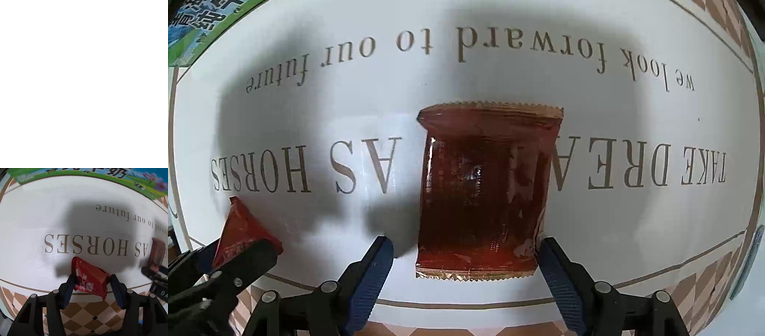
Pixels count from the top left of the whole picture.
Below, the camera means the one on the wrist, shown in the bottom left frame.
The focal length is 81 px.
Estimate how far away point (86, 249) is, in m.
0.10
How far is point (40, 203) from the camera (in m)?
0.08
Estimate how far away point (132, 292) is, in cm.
6.8
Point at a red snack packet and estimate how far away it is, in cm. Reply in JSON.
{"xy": [90, 281], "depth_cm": 9.7}
